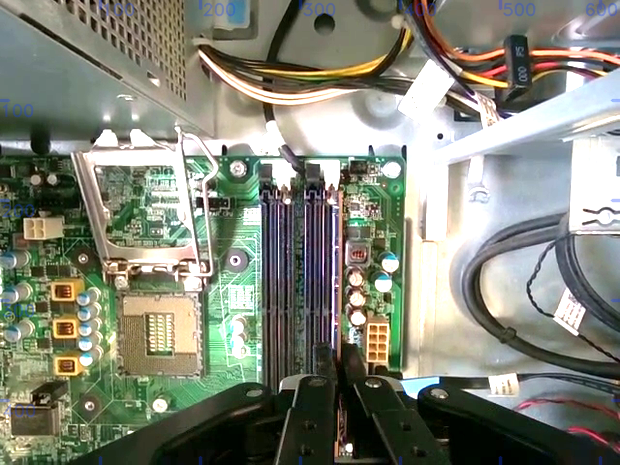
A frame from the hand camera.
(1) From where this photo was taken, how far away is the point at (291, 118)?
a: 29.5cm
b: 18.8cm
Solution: b
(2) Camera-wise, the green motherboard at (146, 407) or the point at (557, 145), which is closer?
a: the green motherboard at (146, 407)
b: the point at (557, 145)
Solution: b
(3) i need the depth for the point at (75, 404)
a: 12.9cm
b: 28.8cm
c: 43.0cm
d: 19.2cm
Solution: d
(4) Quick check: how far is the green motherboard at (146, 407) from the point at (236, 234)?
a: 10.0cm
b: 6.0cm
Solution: a
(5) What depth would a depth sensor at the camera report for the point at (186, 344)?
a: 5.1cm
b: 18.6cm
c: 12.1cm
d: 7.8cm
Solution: b
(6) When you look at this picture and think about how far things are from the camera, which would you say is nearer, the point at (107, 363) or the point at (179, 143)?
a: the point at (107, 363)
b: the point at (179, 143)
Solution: b
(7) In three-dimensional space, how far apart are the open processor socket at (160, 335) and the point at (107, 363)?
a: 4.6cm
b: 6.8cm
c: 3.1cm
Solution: c
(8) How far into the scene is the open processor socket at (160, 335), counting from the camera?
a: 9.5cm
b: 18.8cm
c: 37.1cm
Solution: b
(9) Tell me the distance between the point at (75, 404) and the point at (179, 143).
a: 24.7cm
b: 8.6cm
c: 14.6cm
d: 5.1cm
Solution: c
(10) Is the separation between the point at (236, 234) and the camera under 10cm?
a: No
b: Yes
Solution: a
